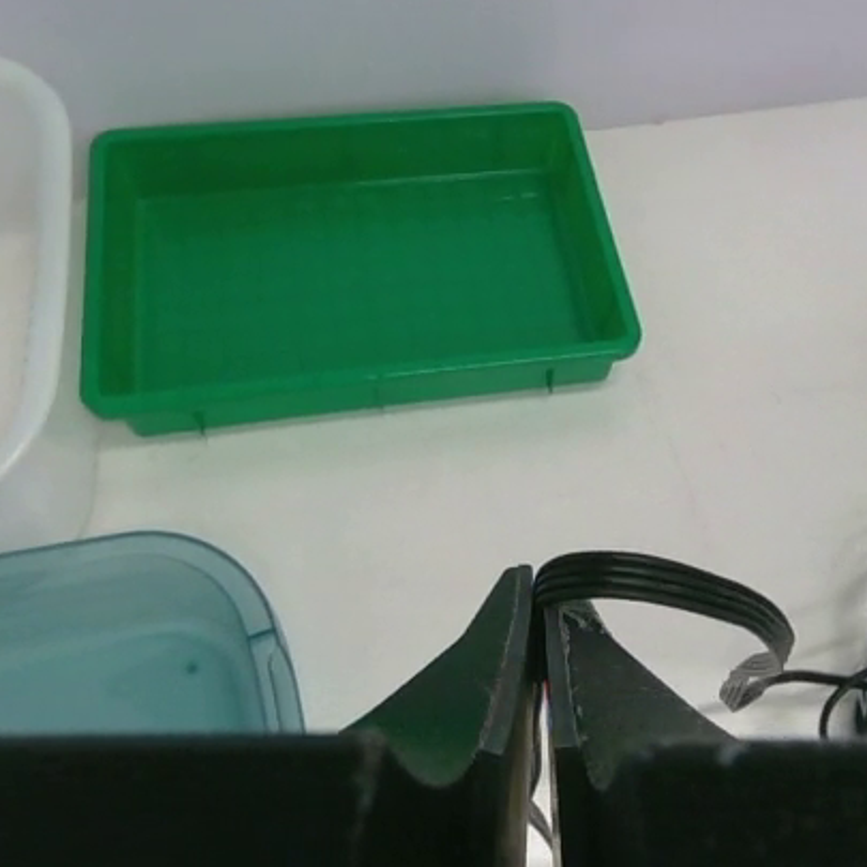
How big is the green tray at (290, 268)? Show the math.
Real span: about 37.1 cm
Edges: (86, 285), (616, 251)
Span in pixels = sqrt((616 - 86)^2 + (285 - 251)^2) = 531 px
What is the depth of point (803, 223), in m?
0.740
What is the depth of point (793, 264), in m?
0.718
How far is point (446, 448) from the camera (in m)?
0.608
